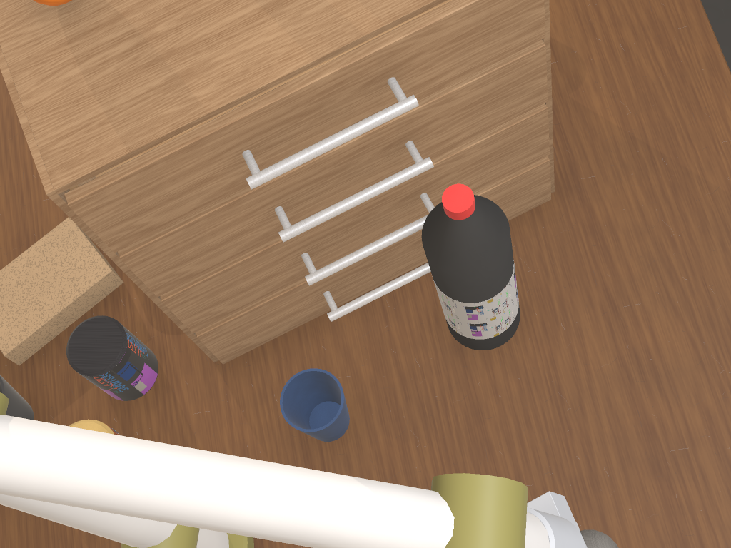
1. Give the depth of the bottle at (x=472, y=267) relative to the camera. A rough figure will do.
102 centimeters from the camera.
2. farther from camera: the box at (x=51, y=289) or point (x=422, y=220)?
My answer is the box at (x=51, y=289).
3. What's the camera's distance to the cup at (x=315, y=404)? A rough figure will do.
Roughly 124 centimeters.
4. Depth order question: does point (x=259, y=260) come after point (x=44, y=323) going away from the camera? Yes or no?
no
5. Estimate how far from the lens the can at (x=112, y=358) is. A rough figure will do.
It's roughly 119 centimeters from the lens.
